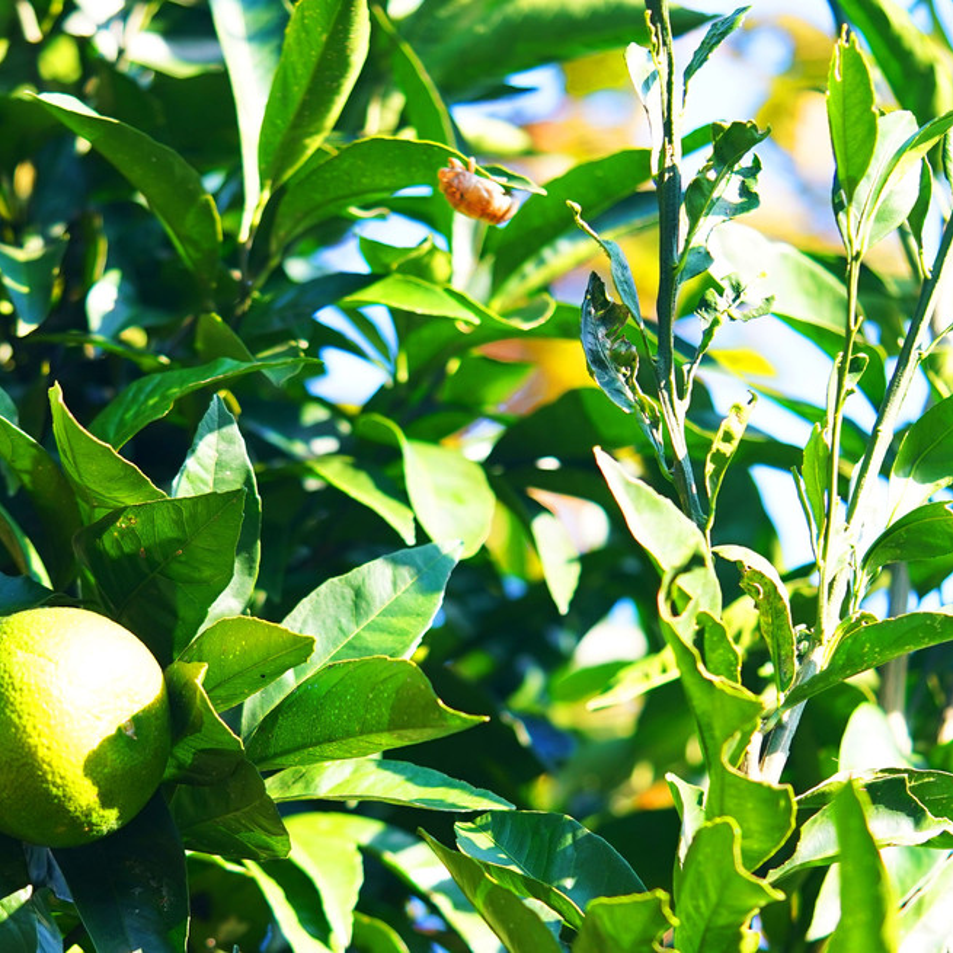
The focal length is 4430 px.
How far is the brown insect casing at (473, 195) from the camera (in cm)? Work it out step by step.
Opposite edges: (437, 172), (512, 217)
Physical size ≈ 2.7 cm
Apparent size = √((512 − 437)² + (217 − 172)²) = 87 px
Depth = focal length × physical size ÷ apparent size = 4430 × 2.7 ÷ 87 = 137.5 cm
